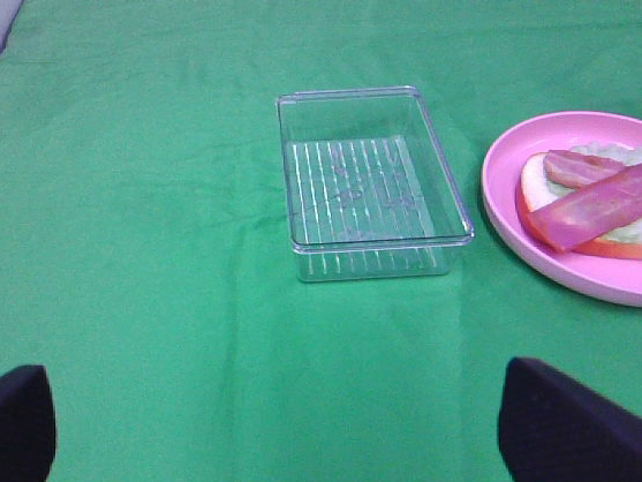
Determine if the end effector, advanced 5 inches along its pointing direction, would still be short of the plate at (617, 281).
a: Yes
b: No
a: Yes
Camera view: the plate at (617, 281) left or right of the gripper?
a: left
b: right
b: right
